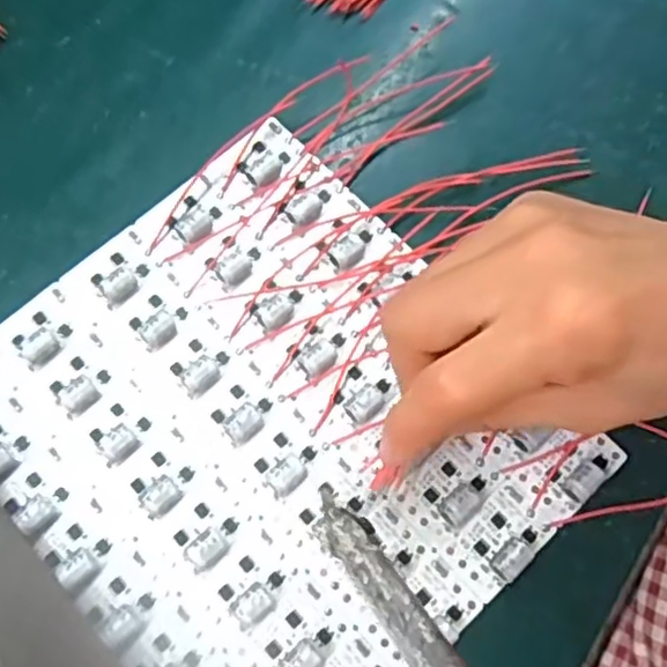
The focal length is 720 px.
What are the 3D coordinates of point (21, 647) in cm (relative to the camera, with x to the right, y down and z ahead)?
(-10.2, 10.3, 22.9)

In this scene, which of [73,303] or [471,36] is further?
[471,36]

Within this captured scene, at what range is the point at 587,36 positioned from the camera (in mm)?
349

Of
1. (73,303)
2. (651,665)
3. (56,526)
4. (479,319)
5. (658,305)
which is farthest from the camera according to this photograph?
(651,665)

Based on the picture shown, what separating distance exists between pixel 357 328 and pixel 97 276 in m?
0.109

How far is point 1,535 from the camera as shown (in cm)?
24.3

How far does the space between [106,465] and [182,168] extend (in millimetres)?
132

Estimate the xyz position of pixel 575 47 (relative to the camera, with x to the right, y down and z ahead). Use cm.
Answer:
(11.1, -13.2, 34.7)

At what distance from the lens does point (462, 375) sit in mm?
217

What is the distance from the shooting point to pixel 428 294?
0.234 meters

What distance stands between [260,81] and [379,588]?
22.9cm

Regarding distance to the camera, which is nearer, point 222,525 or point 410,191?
point 222,525

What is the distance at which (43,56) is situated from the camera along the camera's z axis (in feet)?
1.067

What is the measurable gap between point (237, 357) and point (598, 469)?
0.141 m

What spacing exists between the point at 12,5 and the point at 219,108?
11.3 centimetres

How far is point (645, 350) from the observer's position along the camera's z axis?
0.205 m

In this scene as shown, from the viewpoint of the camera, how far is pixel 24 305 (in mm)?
285

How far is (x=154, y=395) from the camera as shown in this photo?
11.02 inches

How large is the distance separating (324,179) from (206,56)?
86mm

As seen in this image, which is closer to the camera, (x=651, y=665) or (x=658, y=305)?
(x=658, y=305)

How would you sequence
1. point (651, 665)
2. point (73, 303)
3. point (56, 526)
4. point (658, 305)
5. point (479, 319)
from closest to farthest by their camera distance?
point (658, 305), point (479, 319), point (56, 526), point (73, 303), point (651, 665)

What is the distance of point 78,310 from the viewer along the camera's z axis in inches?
11.29

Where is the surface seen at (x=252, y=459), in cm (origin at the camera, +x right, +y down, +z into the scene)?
(-3.1, 4.8, 27.6)
